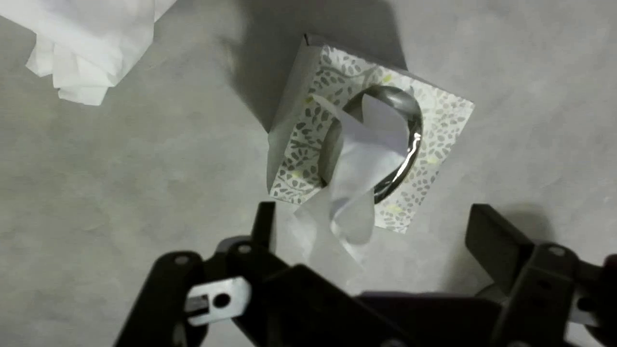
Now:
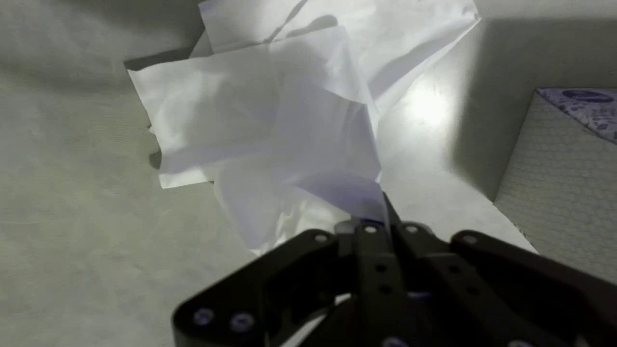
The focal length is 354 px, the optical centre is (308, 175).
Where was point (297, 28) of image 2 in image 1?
out of view
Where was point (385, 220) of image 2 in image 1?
on the gripper
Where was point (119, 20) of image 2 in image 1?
out of view
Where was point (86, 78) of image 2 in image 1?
out of view
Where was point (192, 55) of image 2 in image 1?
out of view
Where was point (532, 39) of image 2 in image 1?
out of view
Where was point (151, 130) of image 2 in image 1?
out of view
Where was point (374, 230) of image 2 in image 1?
on the gripper
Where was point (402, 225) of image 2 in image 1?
on the gripper
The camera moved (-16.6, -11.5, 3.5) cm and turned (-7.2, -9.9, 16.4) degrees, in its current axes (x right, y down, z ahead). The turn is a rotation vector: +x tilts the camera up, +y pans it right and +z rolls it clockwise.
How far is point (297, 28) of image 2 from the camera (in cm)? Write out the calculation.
In image 1: out of view, so can't triangulate
Depth ~ 23.6 cm
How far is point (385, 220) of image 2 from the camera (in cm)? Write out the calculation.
In image 1: it moves with the camera, so can't triangulate
Depth ~ 13.8 cm
